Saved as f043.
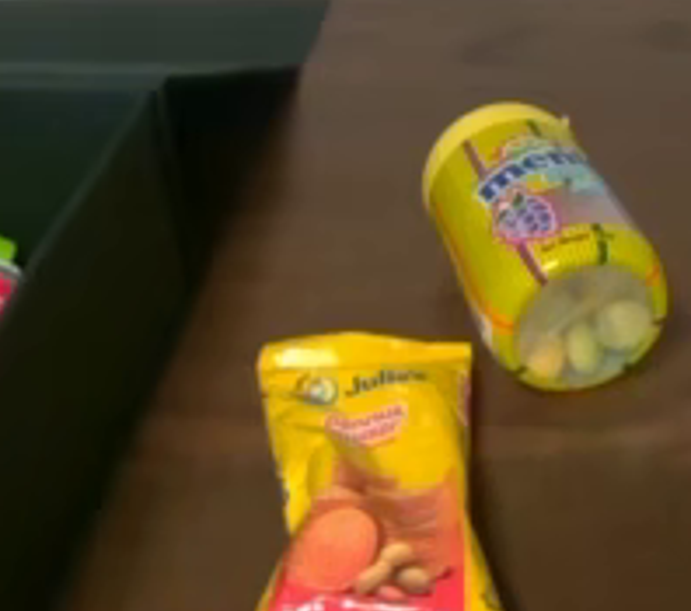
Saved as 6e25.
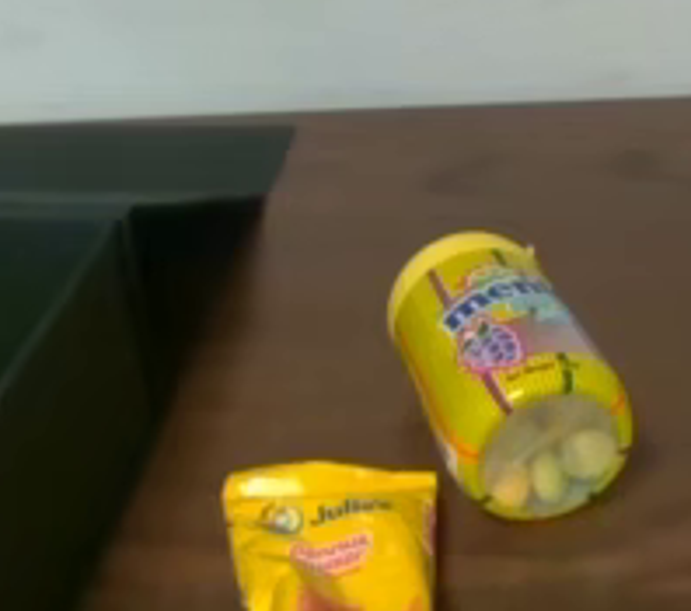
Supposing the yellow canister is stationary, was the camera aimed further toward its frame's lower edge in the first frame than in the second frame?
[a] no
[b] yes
b
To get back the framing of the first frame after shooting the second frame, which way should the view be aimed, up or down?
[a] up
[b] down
b
